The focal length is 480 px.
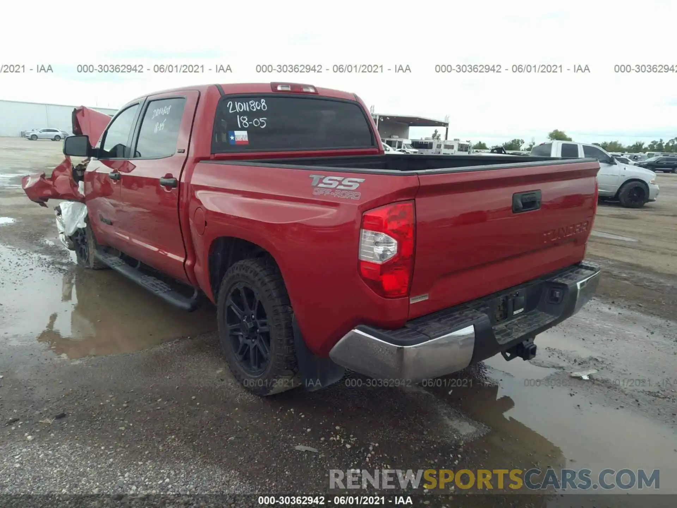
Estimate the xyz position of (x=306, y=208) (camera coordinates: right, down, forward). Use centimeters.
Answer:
(-16, -23, 246)

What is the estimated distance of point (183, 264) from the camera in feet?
11.9

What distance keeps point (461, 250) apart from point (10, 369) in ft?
10.6

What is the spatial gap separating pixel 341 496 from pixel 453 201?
4.99ft

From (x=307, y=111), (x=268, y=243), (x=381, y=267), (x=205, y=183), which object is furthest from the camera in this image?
(x=307, y=111)

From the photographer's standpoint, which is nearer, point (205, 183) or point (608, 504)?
point (608, 504)

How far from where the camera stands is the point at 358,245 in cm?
220

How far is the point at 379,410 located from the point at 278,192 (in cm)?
150

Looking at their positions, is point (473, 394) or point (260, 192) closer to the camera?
point (260, 192)

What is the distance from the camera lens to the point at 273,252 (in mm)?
2650

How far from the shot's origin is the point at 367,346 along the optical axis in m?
2.26

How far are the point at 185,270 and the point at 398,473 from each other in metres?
2.11

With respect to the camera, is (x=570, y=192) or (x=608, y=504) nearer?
(x=608, y=504)

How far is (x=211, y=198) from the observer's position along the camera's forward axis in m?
3.14

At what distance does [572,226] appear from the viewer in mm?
3098

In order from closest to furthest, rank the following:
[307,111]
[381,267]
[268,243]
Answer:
[381,267] → [268,243] → [307,111]

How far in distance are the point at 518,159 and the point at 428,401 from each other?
2056 millimetres

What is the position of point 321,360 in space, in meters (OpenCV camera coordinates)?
(-0.10, 0.60, 2.73)

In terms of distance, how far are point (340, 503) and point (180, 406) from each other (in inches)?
49.6

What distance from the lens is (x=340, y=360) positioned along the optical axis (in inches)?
95.0

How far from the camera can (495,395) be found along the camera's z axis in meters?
3.26

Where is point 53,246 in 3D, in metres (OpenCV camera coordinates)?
(-4.06, -0.11, 6.91)

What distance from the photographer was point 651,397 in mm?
3281
